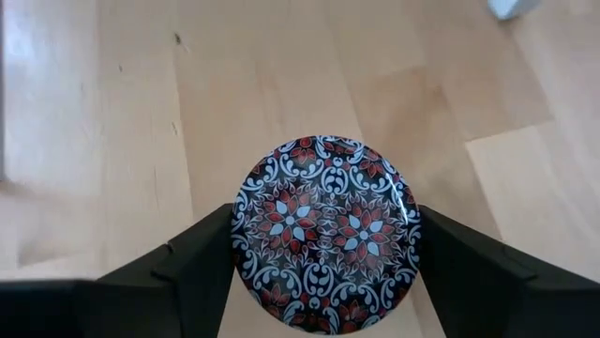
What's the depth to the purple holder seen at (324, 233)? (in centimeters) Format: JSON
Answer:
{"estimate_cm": 8.8}
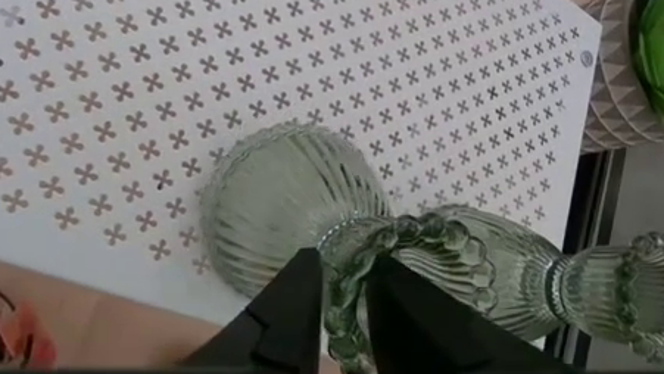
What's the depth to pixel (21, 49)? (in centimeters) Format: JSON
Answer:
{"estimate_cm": 15.0}
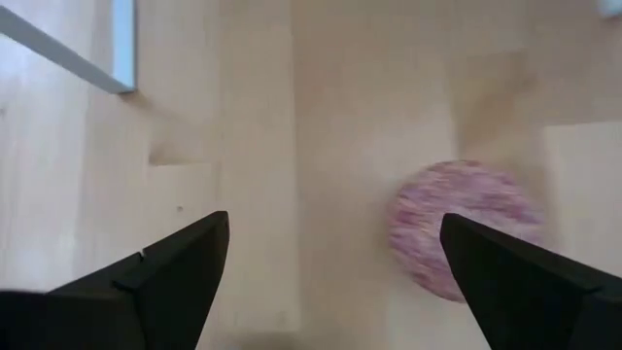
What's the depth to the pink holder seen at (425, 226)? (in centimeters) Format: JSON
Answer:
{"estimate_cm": 14.5}
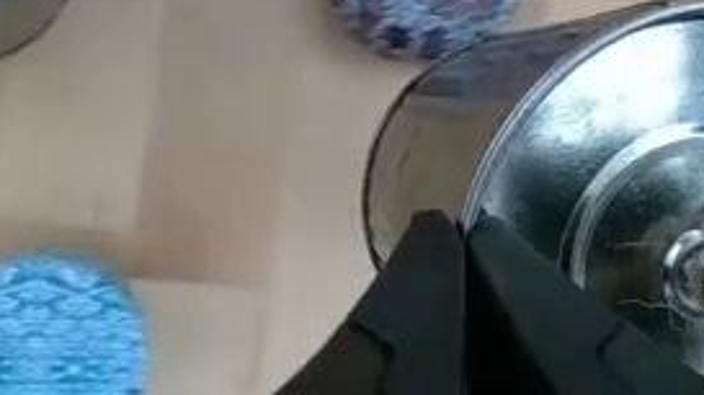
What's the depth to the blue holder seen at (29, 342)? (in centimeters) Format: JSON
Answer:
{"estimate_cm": 24.2}
